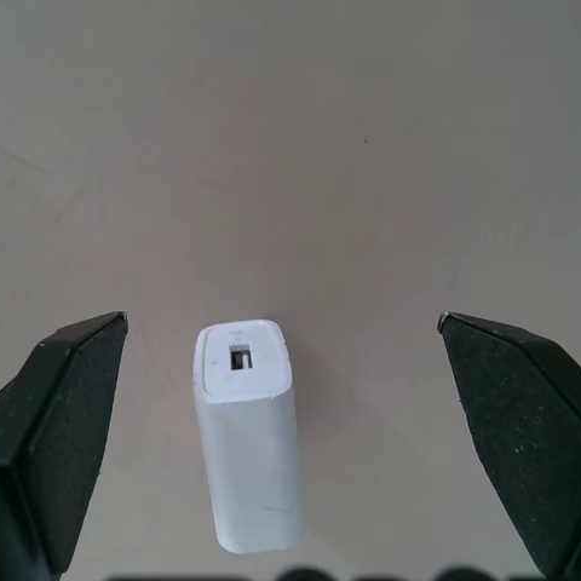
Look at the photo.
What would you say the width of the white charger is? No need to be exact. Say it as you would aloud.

two centimetres

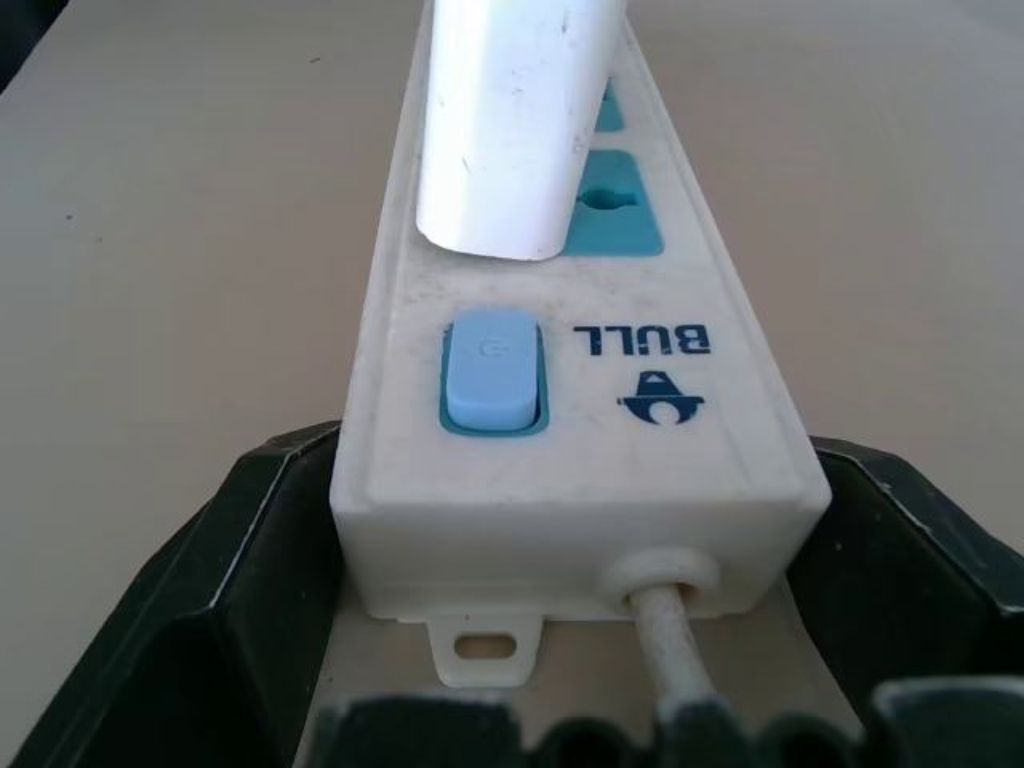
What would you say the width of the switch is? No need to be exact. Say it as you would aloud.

one centimetre

